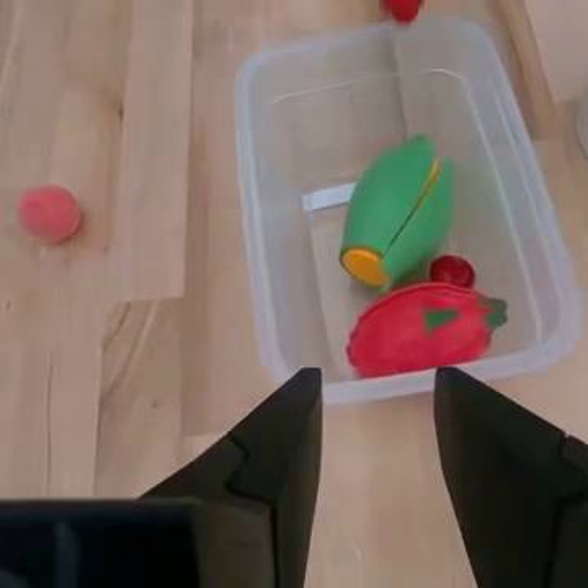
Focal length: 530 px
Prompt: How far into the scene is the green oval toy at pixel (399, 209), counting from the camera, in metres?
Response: about 0.256 m

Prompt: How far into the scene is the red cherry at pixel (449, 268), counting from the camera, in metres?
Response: about 0.267 m

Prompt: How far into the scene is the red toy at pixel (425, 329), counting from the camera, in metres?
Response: about 0.234 m

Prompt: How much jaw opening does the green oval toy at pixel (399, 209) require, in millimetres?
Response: about 53 mm

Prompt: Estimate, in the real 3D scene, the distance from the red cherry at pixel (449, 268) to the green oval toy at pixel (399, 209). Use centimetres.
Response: about 4.0 cm

